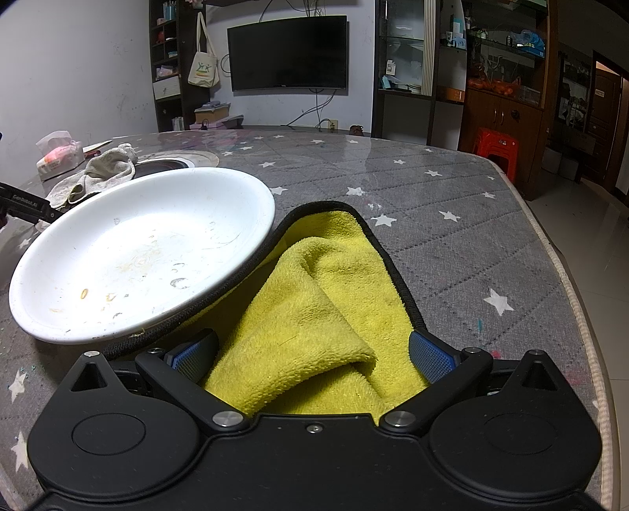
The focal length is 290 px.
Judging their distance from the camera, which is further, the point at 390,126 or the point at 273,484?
the point at 390,126

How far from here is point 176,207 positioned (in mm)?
249

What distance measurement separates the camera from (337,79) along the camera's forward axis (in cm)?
194.2

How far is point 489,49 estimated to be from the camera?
152.5 cm

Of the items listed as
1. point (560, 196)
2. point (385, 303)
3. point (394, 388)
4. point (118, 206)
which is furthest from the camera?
point (560, 196)

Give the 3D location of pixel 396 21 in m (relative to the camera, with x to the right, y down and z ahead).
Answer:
(0.558, -1.624, 1.448)

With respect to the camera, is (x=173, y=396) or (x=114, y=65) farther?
(x=114, y=65)

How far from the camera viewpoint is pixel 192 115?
88.47 inches

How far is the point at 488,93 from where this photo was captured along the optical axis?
1.60 metres

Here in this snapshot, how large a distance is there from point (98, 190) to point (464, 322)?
1.628ft

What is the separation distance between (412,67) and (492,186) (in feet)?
5.30

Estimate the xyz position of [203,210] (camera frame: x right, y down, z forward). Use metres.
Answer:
(-0.097, -0.043, 0.243)

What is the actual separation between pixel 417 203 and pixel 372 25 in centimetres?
213.3

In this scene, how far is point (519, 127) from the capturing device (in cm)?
164.1

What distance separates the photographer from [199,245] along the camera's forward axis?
8.71 inches

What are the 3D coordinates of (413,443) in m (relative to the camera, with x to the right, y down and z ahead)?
(0.020, 0.036, 0.048)

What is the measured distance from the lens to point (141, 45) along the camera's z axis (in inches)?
67.84

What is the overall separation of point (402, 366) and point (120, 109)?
2.71m

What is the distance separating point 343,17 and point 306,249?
229.2 cm

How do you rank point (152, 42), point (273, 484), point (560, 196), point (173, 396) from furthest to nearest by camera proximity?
1. point (560, 196)
2. point (152, 42)
3. point (173, 396)
4. point (273, 484)

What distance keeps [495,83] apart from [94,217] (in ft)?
8.09

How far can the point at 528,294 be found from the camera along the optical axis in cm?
17.9

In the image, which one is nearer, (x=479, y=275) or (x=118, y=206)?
(x=479, y=275)
